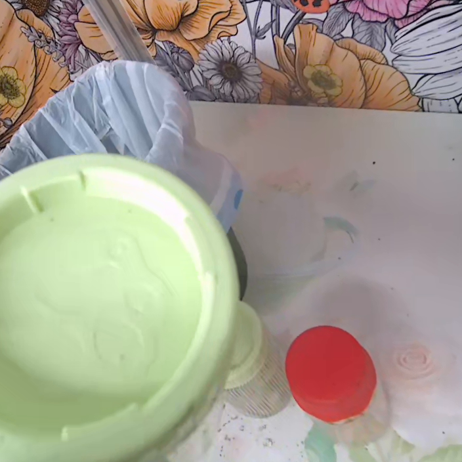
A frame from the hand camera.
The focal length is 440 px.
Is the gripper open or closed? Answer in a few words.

Can't tell; no jaws are clearly visible

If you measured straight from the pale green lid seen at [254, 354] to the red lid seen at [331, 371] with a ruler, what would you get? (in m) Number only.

0.067

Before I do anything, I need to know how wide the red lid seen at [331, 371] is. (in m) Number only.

0.068

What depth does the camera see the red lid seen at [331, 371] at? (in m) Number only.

0.358

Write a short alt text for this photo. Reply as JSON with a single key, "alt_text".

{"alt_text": "View from above of containers with green and red lids on a pale surface, beside a plastic-lined bin and a floral backdrop."}

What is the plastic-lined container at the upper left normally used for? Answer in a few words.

Holding rubbish

